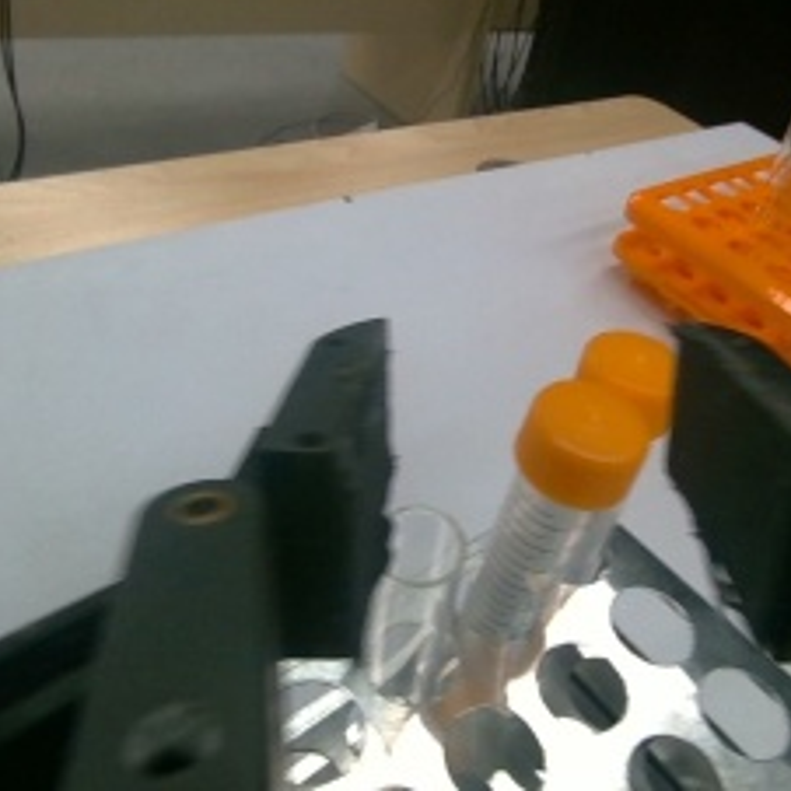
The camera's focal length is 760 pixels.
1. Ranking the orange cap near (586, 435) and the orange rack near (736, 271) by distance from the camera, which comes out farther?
the orange rack
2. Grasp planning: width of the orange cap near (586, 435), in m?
about 0.020m
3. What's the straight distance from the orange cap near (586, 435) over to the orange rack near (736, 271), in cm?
about 25.8cm
